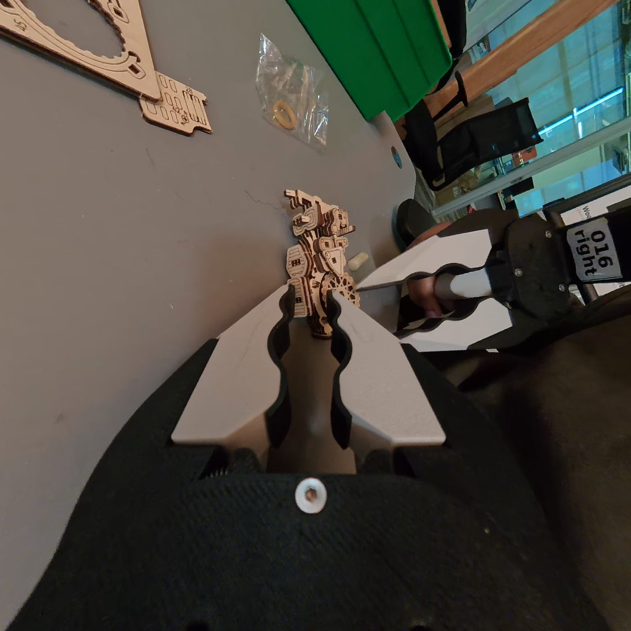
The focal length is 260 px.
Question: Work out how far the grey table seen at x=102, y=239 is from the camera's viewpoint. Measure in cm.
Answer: 9.7 cm

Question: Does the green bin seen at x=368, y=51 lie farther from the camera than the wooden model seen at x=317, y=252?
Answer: Yes

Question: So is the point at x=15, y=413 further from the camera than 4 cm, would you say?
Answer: Yes

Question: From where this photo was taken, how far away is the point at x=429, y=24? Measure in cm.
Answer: 25.0 cm

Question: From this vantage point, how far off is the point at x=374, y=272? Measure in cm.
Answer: 16.7 cm

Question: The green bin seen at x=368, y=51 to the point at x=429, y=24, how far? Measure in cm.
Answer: 5.8 cm

